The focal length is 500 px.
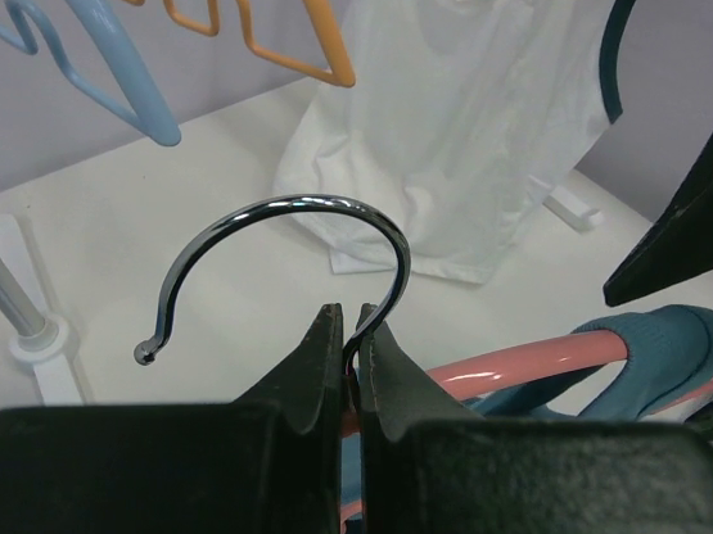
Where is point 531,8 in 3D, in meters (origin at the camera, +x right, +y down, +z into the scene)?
(0.146, -0.216, 0.412)

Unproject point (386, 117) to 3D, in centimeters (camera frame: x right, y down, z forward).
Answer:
(3.3, -16.9, 56.1)

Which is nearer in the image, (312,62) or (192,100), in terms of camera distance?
(192,100)

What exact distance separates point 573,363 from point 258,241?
19.63 inches

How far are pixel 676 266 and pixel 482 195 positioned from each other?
0.347 metres

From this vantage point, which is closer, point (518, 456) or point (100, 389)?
point (518, 456)

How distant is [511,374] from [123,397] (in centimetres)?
44.4

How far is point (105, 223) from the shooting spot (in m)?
0.608

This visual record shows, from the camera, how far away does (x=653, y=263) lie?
195 millimetres

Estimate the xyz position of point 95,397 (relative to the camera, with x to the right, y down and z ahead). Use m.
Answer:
(-0.252, 0.126, 0.481)

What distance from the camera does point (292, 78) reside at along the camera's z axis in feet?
2.671

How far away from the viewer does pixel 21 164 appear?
625 mm

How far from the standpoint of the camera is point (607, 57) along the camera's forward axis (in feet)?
1.463

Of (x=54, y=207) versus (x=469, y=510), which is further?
(x=54, y=207)

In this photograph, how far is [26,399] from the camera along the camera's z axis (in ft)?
1.551

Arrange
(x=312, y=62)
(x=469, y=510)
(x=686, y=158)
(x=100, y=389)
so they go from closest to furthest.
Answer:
(x=469, y=510) → (x=100, y=389) → (x=686, y=158) → (x=312, y=62)

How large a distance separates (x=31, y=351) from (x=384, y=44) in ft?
1.519

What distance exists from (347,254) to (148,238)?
24.2 cm

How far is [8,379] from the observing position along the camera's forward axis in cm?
48.3

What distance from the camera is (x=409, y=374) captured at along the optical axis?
9.3 cm

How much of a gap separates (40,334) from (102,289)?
3.70 inches

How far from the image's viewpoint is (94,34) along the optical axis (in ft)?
0.521

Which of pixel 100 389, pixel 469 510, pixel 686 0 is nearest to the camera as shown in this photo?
pixel 469 510
